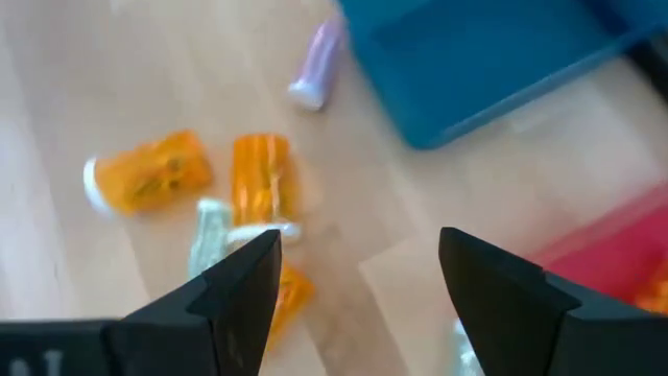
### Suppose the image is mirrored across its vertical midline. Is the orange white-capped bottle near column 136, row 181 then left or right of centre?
right

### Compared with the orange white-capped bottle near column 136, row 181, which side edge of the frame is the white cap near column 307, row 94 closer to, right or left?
right

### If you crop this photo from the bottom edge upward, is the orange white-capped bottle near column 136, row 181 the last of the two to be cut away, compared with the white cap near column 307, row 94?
no

